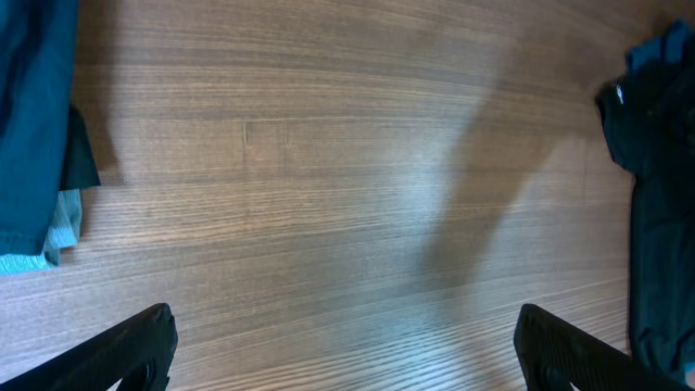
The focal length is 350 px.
Question: Does the left half of the photo contain more or less of the pale blue garment @ (63, 229) than the right half?
Answer: more

Question: I want a half-size crop that includes the part of the pale blue garment @ (63, 229). Which half do I discard, left or right?
Answer: right

